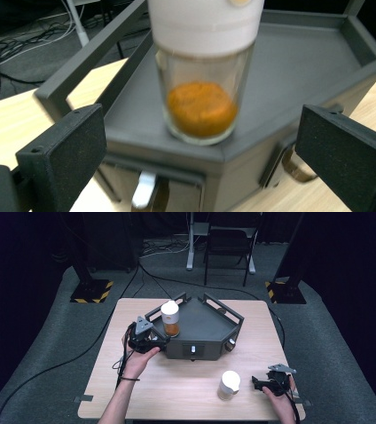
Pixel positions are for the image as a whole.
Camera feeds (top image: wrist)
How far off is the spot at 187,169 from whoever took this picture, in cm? roughly 14.5 cm
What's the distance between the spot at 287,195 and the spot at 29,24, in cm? roughly 281.0 cm
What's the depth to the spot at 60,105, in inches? roughly 5.2 in
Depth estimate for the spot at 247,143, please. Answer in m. roughly 0.137 m
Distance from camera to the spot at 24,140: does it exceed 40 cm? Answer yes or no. no
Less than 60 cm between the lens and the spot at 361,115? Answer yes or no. yes
